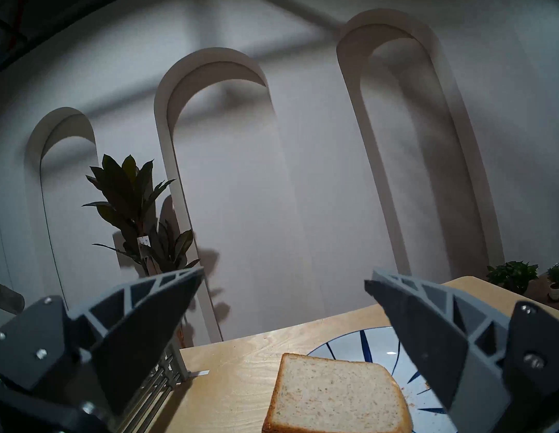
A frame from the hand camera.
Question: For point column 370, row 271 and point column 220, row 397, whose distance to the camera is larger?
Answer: Point column 370, row 271.

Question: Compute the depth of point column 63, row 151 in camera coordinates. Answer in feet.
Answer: 6.1 feet.

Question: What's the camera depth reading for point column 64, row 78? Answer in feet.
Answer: 5.4 feet.

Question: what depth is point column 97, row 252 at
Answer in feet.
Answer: 6.1 feet.

